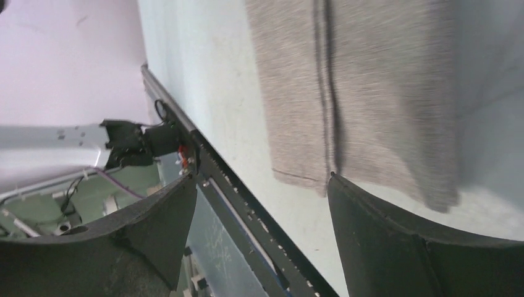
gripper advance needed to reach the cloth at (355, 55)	70 millimetres
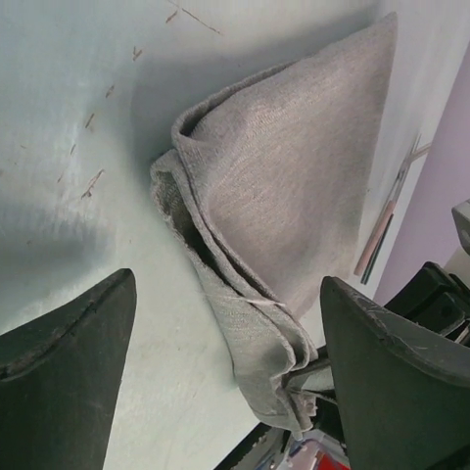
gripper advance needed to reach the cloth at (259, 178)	83 millimetres
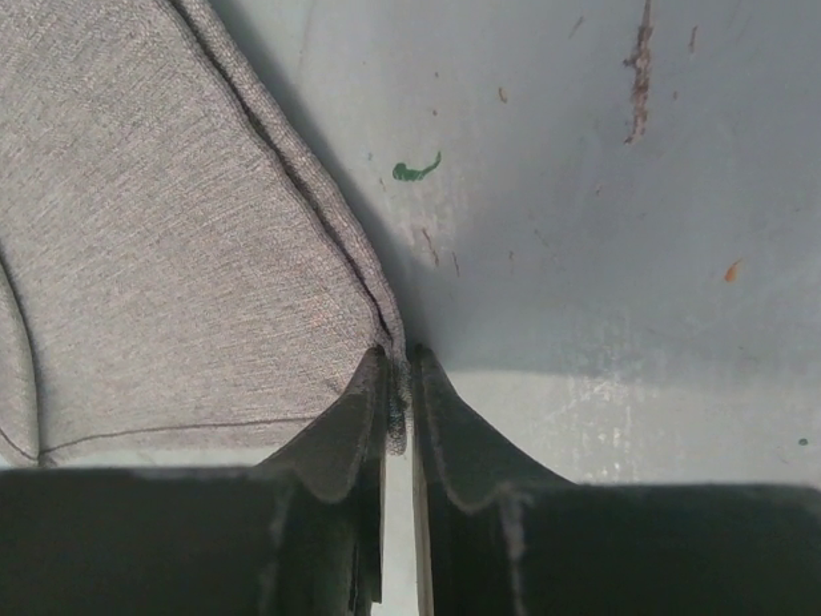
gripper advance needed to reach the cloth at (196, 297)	32 millimetres
